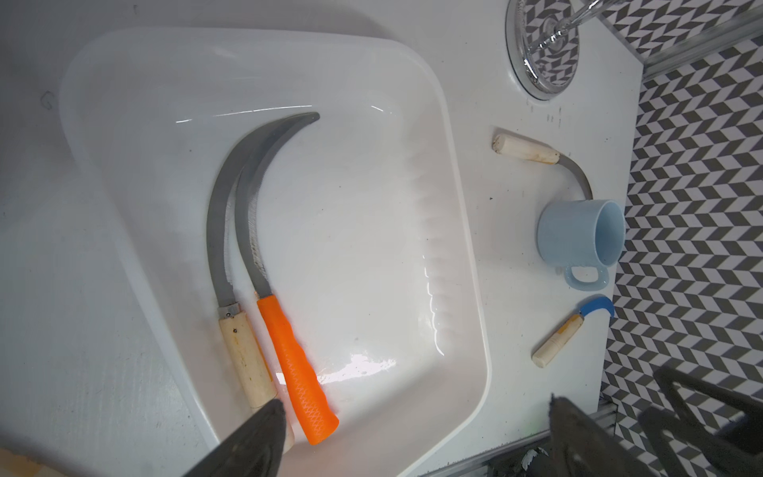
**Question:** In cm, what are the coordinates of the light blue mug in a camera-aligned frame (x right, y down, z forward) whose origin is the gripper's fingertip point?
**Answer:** [25.0, -7.6, 28.5]

